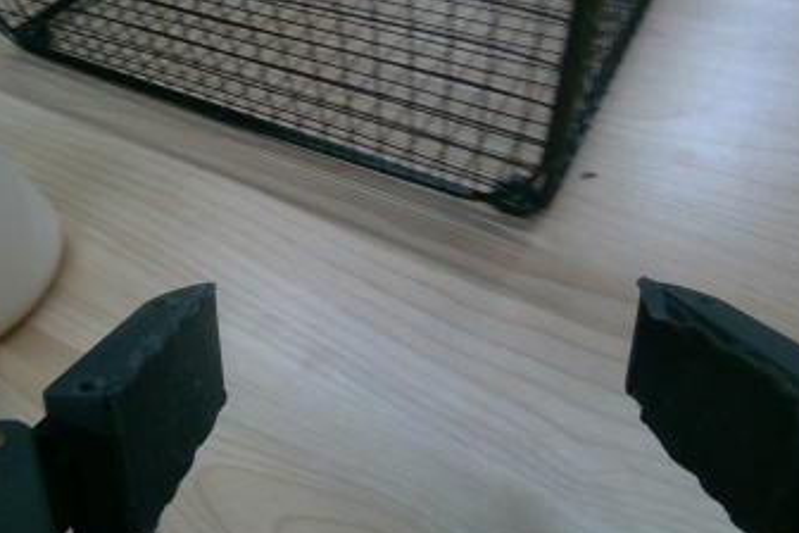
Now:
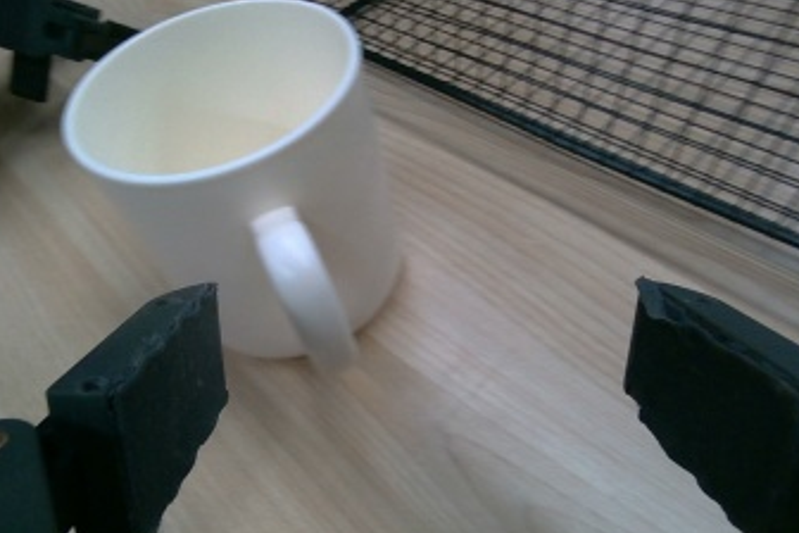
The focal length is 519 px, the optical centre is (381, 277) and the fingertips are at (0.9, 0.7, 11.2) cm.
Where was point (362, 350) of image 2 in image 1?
[23, 341]
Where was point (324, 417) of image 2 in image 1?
out of view
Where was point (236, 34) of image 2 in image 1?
out of view
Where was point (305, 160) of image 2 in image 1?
out of view
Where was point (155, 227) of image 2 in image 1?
out of view
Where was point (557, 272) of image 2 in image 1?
[216, 235]
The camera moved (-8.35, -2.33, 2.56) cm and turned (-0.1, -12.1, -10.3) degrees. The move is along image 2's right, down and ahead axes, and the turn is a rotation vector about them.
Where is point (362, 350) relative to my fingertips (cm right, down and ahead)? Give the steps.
Same point in image 1: (23, 341)
Lens distortion: small
Without the rotation = (23, 341) rotated by (0.1, 12.1, 10.3) degrees = (161, 284)
Disparity in x = 161 - 362 = -201 px
Pixels from centre = 161 - 381 = -220 px
Depth = (focal length · move right - pixels from centre · move ahead) / disparity = (519 · (-8.35) - (-220) · 2.56) / (-201) = (-4333.65 - (-563.2)) / (-201) = -3770.45 / (-201) = 18.8 cm
Right of the camera = (x - centre x) · depth / focal length = (362 - 381) · 18.8 / 519 = -0.7 cm
Down from the camera = (y - centre y) · depth / focal length = (350 - 277) · 18.8 / 519 = 2.6 cm
From the fingertips = (right, down, depth) - fingertips = (-0.7, 2.6, 18.8) - (0.9, 0.7, 11.2) = (-1.6, 1.9, 7.6) cm
Between the fingers? no
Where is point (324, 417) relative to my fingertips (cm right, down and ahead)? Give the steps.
Same point in image 1: out of view, so can't triangulate
Depth by eye ≈ 17.2 cm
Right of the camera = (x - centre x) · depth / focal length = (324 - 381) · 17.2 / 519 = -1.9 cm
Down from the camera = (y - centre y) · depth / focal length = (417 - 277) · 17.2 / 519 = 4.6 cm
From the fingertips = (right, down, depth) - fingertips = (-1.9, 4.6, 17.2) - (0.9, 0.7, 11.2) = (-2.8, 3.9, 6.0) cm
Between the fingers? no
